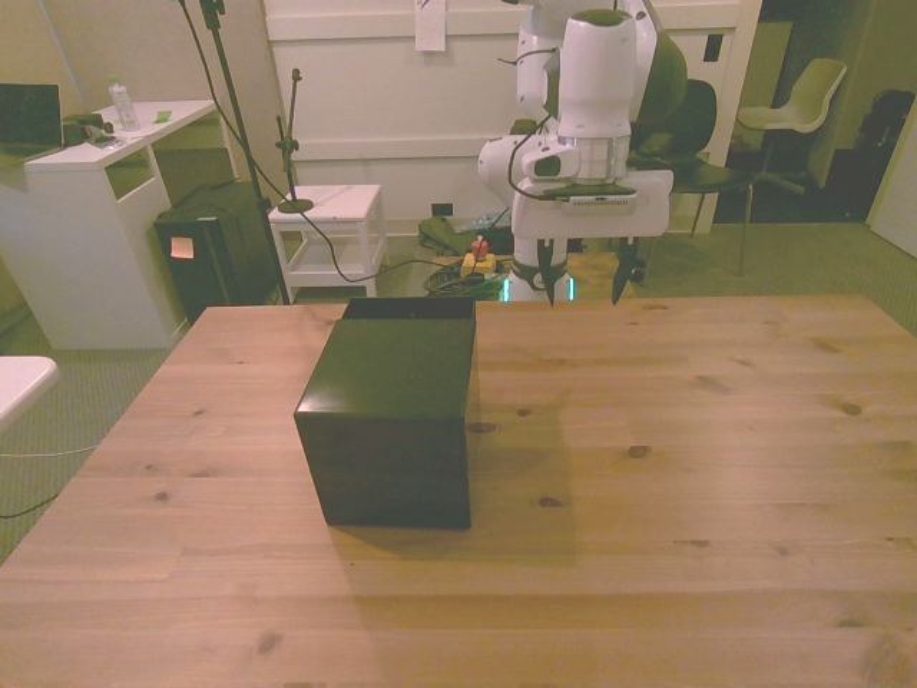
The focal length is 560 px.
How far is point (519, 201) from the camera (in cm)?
69.2
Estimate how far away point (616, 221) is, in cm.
70.2
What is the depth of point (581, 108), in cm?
63.0
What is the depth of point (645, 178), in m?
0.68
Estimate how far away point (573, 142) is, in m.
0.65
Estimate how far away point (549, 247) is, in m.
0.73
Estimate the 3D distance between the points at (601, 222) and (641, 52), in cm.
21.0
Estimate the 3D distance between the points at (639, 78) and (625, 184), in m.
0.13
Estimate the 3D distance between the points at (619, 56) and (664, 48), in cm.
12.6
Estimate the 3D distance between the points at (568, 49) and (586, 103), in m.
0.06
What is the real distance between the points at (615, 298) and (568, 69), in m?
0.29
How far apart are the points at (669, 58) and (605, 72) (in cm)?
13.3
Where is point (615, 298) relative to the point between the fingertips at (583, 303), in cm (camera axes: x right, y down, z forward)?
3.9, -0.5, -1.6
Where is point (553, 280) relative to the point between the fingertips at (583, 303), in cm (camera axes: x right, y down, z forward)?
-4.6, -2.9, -2.4
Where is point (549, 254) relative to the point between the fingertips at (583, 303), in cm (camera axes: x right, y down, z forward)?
-5.4, -6.1, -4.0
